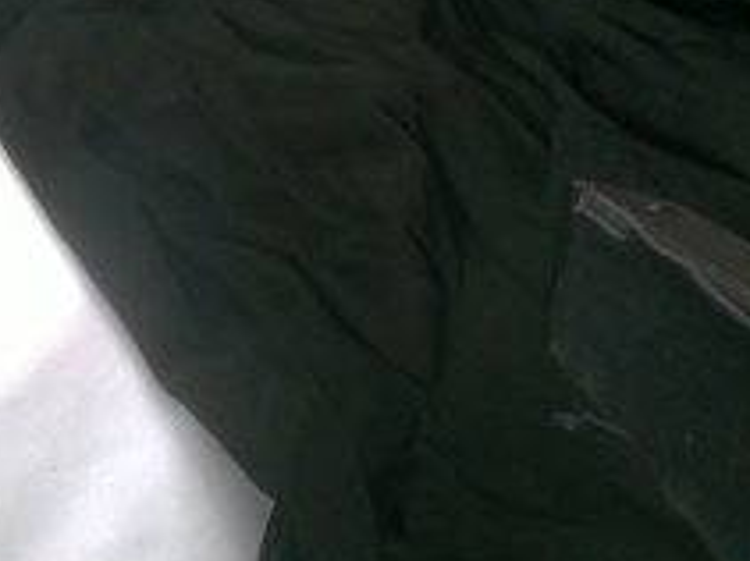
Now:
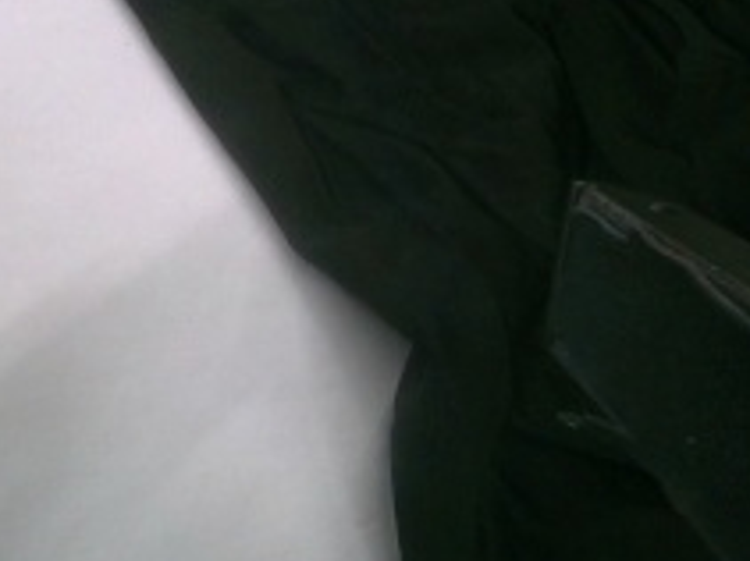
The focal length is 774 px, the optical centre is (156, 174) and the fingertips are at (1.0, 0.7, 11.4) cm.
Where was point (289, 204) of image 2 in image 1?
[154, 333]
